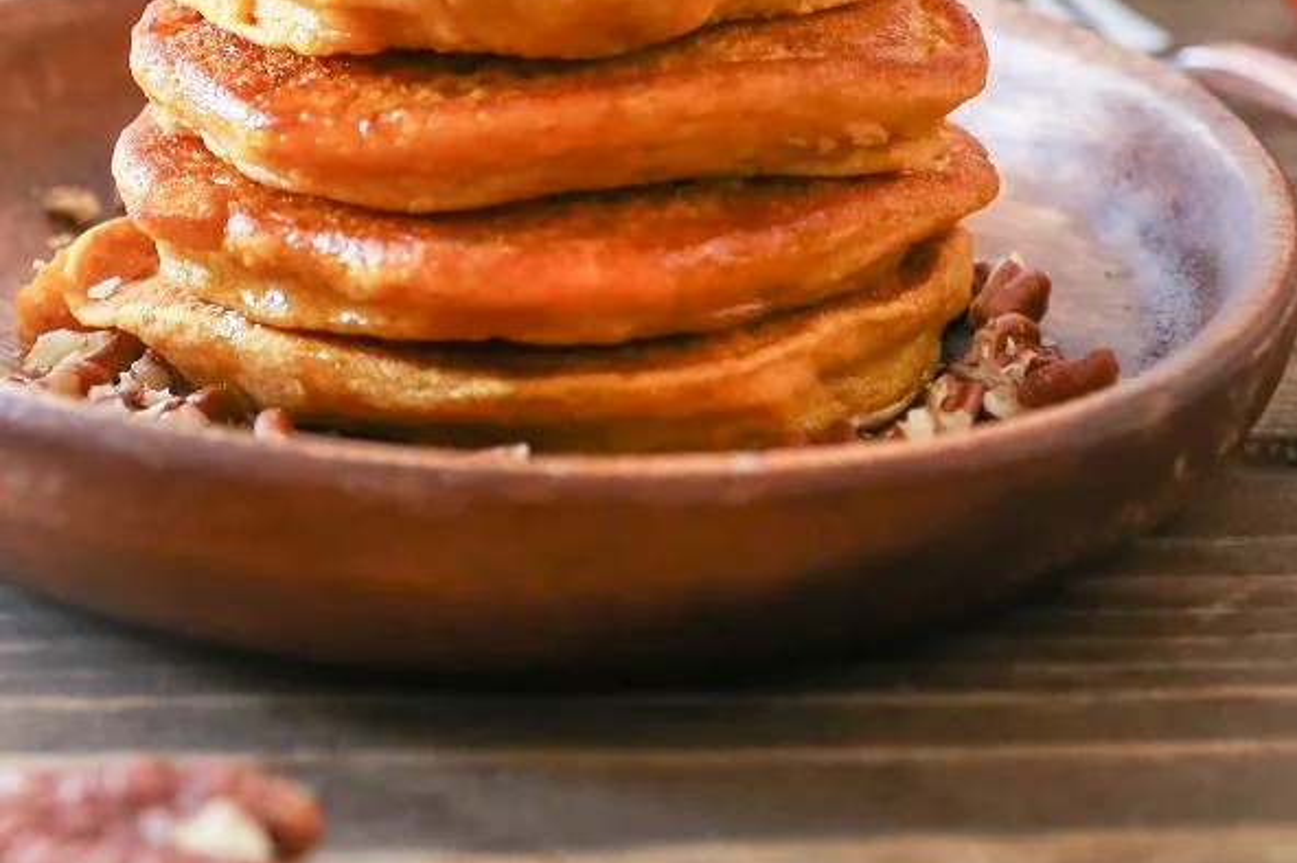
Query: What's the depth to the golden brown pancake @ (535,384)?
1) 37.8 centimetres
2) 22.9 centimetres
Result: 1) 37.8 centimetres
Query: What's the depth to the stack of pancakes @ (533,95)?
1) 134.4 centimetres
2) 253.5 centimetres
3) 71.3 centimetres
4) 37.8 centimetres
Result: 4) 37.8 centimetres
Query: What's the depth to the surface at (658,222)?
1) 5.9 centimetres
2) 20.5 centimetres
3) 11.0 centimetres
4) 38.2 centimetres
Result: 4) 38.2 centimetres
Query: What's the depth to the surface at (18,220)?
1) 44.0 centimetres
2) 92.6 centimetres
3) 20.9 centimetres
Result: 1) 44.0 centimetres
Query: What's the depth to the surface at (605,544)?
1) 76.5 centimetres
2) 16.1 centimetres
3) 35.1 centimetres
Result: 3) 35.1 centimetres
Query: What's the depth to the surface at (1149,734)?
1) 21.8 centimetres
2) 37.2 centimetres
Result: 2) 37.2 centimetres
